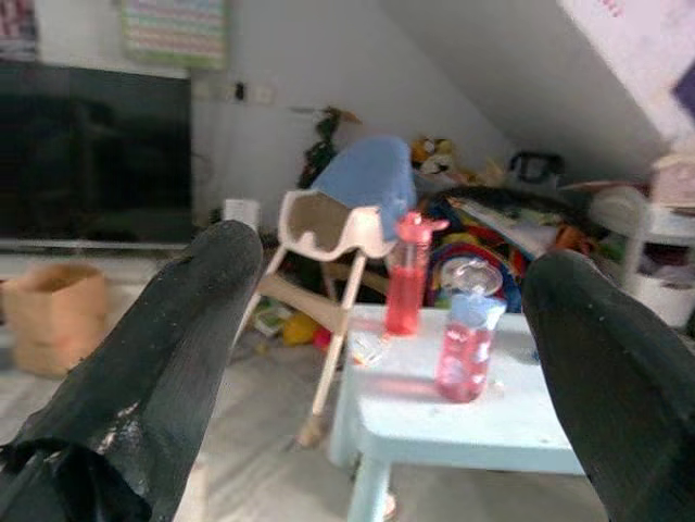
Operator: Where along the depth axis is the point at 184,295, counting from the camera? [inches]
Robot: 2.9 inches
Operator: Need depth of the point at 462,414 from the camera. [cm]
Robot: 71.2 centimetres
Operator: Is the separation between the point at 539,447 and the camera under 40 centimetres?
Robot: No
